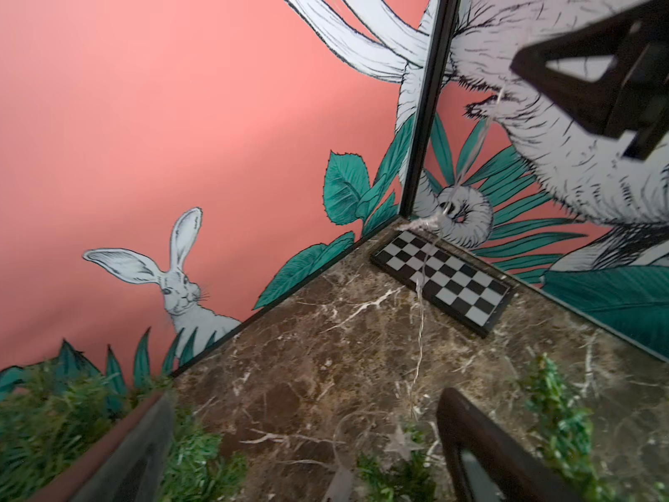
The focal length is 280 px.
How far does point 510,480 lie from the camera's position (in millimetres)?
70

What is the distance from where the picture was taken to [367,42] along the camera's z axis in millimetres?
524

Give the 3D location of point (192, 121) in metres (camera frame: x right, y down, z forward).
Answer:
(-0.198, -0.169, 0.367)

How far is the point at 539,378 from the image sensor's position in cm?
14.8

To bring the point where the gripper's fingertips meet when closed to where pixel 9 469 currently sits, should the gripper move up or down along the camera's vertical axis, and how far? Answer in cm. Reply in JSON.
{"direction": "down", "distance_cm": 7.0}

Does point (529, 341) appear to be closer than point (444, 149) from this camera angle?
Yes

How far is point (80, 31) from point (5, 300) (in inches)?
11.96

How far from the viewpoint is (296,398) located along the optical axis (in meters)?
0.504

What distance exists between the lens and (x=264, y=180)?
500 millimetres

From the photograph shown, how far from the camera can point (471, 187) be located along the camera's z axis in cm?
75.0

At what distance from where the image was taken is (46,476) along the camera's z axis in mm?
152

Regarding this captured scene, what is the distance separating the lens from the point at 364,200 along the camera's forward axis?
760 millimetres

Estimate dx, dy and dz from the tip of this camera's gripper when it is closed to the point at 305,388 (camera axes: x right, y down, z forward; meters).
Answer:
(-0.045, 0.187, 0.420)

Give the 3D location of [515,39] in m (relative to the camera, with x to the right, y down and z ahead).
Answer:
(0.331, -0.368, 0.554)

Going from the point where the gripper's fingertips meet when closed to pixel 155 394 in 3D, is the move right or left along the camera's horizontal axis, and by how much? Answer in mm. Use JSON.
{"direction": "left", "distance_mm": 46}

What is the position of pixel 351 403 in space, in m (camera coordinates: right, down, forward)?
(0.025, 0.248, 0.504)

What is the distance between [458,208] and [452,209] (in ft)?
0.068

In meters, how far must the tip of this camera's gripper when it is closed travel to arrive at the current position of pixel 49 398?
0.220

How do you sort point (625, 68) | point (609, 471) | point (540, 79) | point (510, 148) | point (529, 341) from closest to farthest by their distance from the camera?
point (625, 68)
point (540, 79)
point (609, 471)
point (529, 341)
point (510, 148)

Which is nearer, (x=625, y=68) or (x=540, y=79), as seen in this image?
(x=625, y=68)

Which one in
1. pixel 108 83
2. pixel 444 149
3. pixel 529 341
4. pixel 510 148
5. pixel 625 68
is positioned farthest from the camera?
pixel 444 149

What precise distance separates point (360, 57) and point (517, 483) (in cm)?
60.2

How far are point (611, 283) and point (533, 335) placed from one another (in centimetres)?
19.2

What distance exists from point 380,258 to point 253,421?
1.406 ft

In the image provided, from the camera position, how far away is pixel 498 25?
0.561 m

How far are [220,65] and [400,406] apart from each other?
570 millimetres

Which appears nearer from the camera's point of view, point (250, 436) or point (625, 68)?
point (625, 68)
